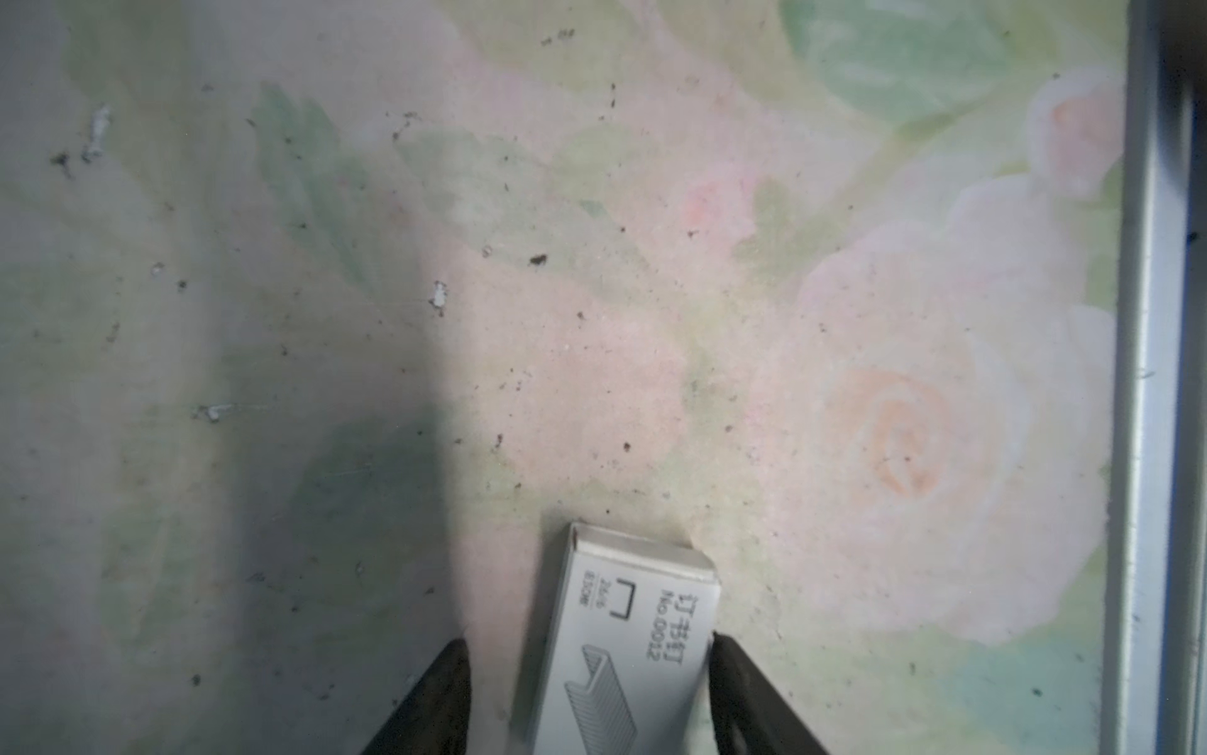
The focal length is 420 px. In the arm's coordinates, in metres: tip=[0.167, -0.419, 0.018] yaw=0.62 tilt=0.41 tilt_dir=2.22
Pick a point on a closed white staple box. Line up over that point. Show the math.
Closed white staple box: pixel (627, 640)
Spot straight below the gripper: (583, 657)
Error right in the image: about 0.008 m
Error up in the image: about 0.010 m
Image right, in the arm's axes = (cos(yaw), sin(yaw)) = (cos(0.62), sin(0.62)) = (0.814, 0.581)
Image up, in the arm's axes = (-sin(yaw), cos(yaw)) = (-0.581, 0.814)
Move = error right * image right + error up * image up = 0.008 * (0.814, 0.581) + 0.010 * (-0.581, 0.814) = (0.001, 0.013) m
Target = tip + move = (0.167, -0.419) + (0.001, 0.013) = (0.168, -0.406) m
Length of the move = sqrt(0.001^2 + 0.013^2) = 0.013 m
Lined up to begin with (within 0.02 m)? 0.013 < 0.02, so yes
